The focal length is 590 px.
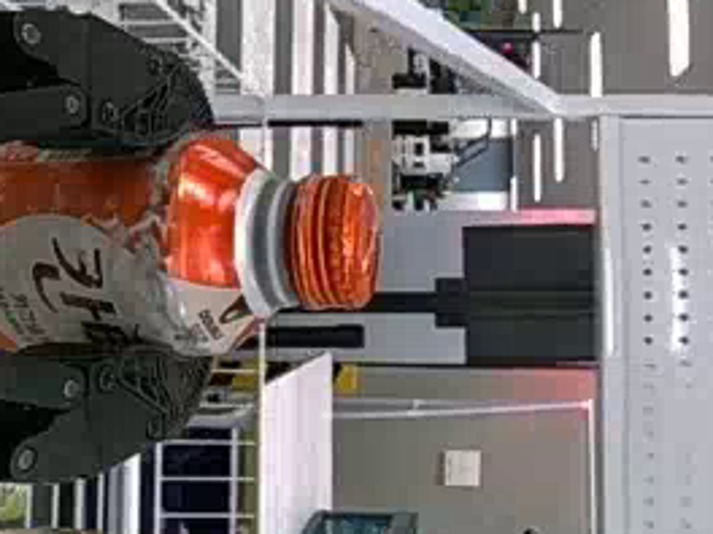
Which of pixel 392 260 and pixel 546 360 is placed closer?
pixel 546 360

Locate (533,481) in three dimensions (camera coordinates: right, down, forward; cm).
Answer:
(60.4, 73.0, 195.5)

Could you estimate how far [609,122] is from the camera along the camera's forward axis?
404 millimetres

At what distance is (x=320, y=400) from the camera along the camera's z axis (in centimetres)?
152.7

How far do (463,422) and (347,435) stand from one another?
0.41m

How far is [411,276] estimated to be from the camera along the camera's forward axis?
2.03 meters

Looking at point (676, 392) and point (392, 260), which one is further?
point (392, 260)

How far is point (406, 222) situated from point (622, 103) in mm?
1644

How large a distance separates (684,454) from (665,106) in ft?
0.82

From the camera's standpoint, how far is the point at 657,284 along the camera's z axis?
39.6 cm

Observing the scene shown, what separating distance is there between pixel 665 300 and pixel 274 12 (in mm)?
3540

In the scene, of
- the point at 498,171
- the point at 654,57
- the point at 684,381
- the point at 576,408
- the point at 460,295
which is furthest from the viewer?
the point at 498,171

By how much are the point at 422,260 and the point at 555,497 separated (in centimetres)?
92.0

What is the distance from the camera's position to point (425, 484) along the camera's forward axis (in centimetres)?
203.7

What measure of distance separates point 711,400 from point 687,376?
0.95 inches

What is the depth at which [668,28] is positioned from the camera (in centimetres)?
378.2

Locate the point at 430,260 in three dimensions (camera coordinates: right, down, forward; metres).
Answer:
(0.262, -0.024, 2.015)

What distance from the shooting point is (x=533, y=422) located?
1.97m

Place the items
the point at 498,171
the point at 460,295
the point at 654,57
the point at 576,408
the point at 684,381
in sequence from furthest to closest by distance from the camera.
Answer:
the point at 498,171, the point at 654,57, the point at 576,408, the point at 460,295, the point at 684,381

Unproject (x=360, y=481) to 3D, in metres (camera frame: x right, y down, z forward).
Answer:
(0.021, 0.753, 2.087)

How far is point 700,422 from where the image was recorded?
393 millimetres

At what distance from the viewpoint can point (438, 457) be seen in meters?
2.03

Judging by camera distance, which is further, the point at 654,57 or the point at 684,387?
the point at 654,57
